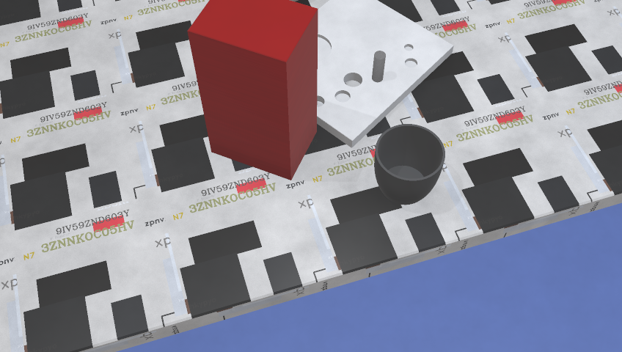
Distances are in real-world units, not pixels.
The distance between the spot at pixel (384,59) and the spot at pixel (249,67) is 227 millimetres.
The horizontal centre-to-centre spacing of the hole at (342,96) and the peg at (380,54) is 52 millimetres.
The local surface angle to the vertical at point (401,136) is 2 degrees.
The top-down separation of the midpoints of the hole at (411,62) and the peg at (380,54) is 50 millimetres.
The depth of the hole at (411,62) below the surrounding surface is 5 millimetres.
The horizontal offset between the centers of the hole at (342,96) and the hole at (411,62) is 103 millimetres.
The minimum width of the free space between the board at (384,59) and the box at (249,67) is 10 millimetres.
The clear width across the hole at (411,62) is 16 millimetres.
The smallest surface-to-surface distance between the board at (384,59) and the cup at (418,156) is 44 millimetres.
